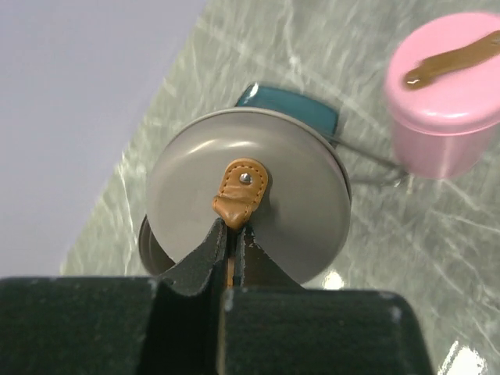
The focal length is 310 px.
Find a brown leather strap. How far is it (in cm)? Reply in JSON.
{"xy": [244, 183], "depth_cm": 13.5}
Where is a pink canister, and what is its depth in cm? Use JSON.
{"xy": [443, 95], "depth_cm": 25.0}
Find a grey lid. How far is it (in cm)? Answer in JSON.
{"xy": [301, 219], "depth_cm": 14.6}
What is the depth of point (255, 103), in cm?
50.6
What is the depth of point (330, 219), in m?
0.15
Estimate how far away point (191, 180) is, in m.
0.14
